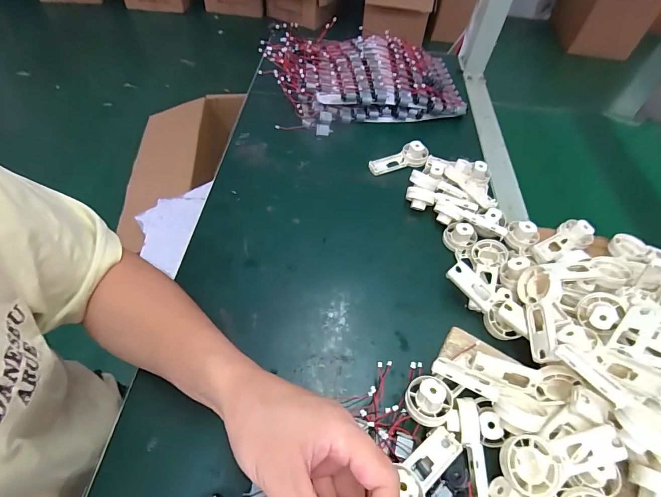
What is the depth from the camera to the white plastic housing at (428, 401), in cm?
31.1
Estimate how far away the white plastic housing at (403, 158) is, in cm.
53.6
